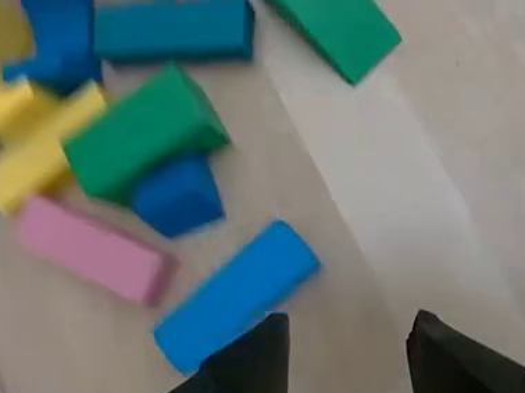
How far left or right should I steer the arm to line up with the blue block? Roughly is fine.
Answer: left: 0.04 m
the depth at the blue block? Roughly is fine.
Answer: about 0.18 m
